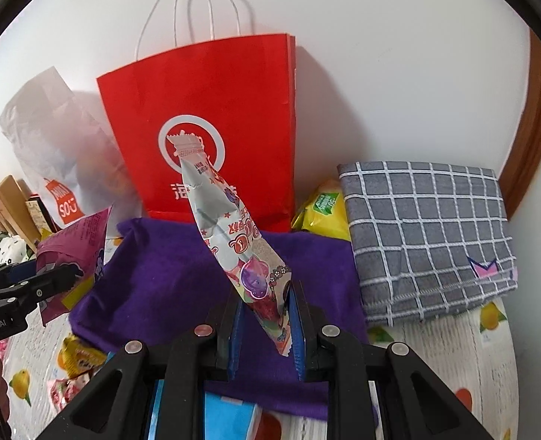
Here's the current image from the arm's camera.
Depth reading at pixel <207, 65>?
6.8 inches.

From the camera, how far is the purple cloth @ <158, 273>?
11.7 inches.

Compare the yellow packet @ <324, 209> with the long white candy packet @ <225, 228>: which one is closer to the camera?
The long white candy packet.

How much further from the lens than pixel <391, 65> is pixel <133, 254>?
3.0 inches.

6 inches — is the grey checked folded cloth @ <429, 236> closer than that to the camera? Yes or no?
No.

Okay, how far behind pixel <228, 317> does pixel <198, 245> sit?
9.4 inches.

